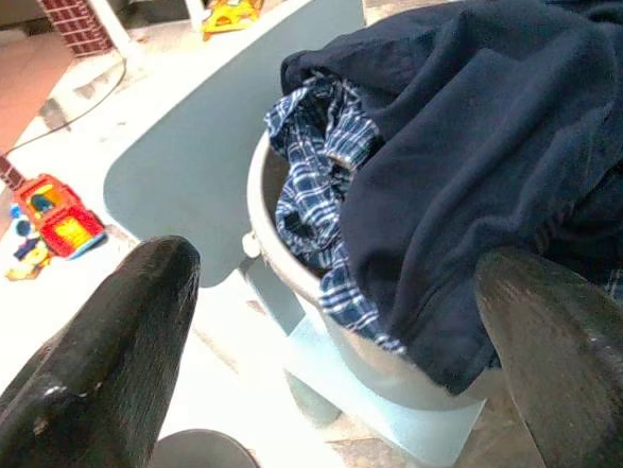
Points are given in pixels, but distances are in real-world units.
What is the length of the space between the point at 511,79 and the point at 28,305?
121.0 centimetres

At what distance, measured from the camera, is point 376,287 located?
240mm

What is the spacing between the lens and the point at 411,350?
225 mm

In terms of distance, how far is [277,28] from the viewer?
0.43 meters

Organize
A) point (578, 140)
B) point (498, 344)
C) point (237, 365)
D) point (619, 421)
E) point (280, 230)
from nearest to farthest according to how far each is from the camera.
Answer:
point (619, 421) → point (498, 344) → point (578, 140) → point (280, 230) → point (237, 365)

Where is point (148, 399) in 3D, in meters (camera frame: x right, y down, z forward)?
(-0.028, 0.028, 0.071)

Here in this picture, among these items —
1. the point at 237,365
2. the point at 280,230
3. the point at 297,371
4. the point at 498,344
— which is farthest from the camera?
the point at 237,365

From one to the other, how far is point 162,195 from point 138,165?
3.7cm

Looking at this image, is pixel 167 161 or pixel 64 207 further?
pixel 64 207

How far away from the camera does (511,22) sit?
19.6 cm

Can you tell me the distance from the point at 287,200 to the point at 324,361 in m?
0.32

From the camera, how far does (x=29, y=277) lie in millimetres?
1112

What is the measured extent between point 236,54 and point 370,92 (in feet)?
0.64

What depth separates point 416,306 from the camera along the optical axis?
22.3cm

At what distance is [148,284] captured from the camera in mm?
74

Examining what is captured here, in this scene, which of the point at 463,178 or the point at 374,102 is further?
the point at 374,102

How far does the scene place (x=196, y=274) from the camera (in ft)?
0.34

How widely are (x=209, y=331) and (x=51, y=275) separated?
0.50 m

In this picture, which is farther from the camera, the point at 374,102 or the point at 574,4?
the point at 374,102

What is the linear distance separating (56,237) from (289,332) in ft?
2.54

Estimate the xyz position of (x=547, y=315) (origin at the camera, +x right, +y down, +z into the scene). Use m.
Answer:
(0.041, 0.014, 0.075)

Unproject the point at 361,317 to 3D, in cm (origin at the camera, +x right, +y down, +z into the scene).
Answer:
(3.0, 5.1, 26.1)

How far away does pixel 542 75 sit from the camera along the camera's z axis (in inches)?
7.22
